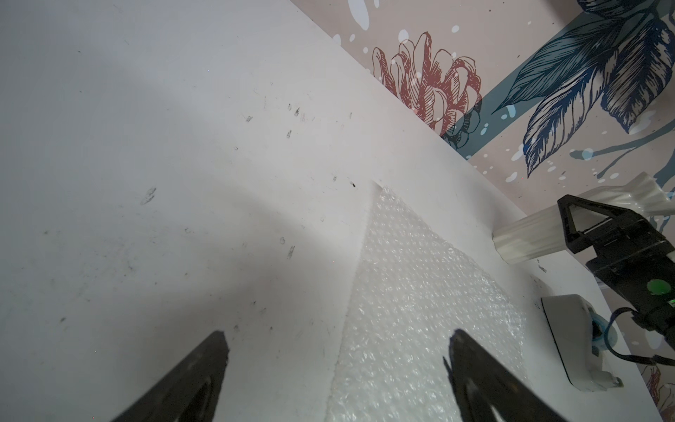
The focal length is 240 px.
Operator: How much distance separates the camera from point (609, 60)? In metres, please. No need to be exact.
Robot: 0.38 metres
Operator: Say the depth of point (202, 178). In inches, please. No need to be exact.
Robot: 7 inches
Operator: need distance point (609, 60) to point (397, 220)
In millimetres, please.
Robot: 455 millimetres
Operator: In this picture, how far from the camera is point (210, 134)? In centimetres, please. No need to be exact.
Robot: 19 centimetres
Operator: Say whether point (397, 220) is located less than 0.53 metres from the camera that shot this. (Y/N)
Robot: Y
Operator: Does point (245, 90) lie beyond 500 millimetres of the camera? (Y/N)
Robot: N
